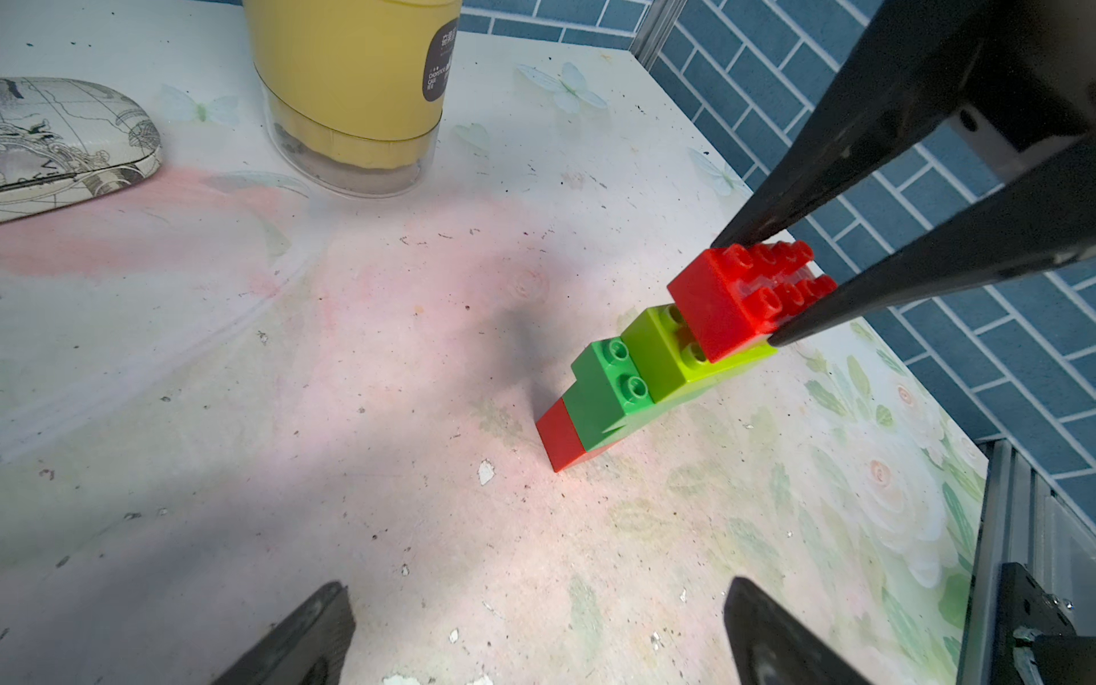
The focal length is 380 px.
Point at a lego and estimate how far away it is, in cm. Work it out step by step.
Position in the image: (740, 291)
Opposite edges: (688, 326), (806, 244)
Size in pixels = √((806 - 688)² + (326 - 244)²) = 144 px
Physical size ≈ 4.6 cm
Depth = focal length × physical size / size in pixels = 380 × 4.6 / 144 = 12.1 cm
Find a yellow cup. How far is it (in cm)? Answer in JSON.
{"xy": [351, 60], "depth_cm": 19.1}
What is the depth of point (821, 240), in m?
0.575
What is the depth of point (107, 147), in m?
0.184
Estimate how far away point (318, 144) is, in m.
0.227
